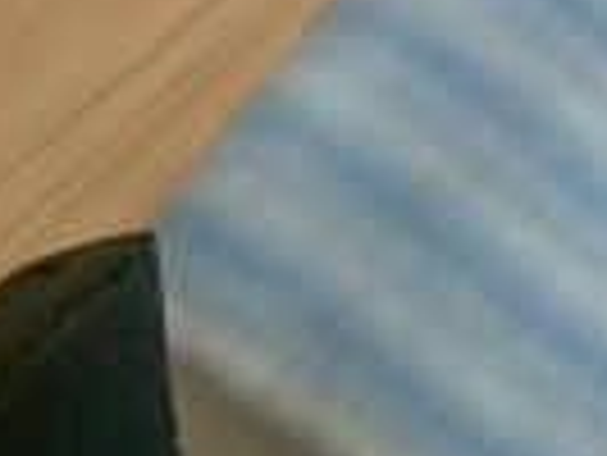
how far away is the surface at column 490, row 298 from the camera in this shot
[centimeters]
15.3 centimeters
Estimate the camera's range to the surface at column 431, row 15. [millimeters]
172 millimeters
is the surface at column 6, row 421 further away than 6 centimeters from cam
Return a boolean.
True
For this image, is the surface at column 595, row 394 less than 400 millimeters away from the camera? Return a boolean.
True
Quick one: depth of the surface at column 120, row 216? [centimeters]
16.9 centimeters
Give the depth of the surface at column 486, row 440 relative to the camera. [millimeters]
145 millimeters
